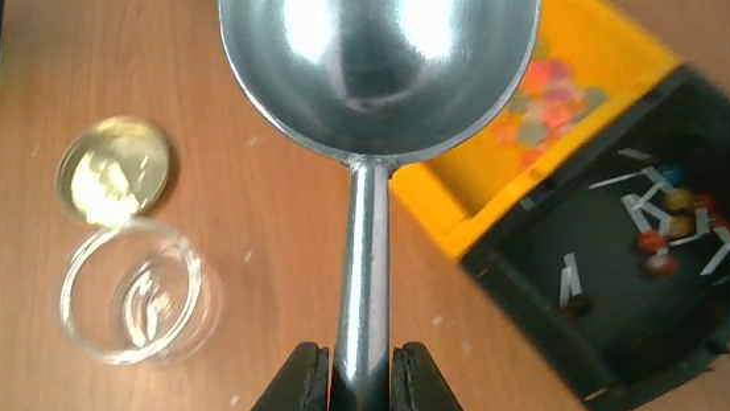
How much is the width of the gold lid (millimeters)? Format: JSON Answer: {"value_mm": 88}
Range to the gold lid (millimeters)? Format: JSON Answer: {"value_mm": 396}
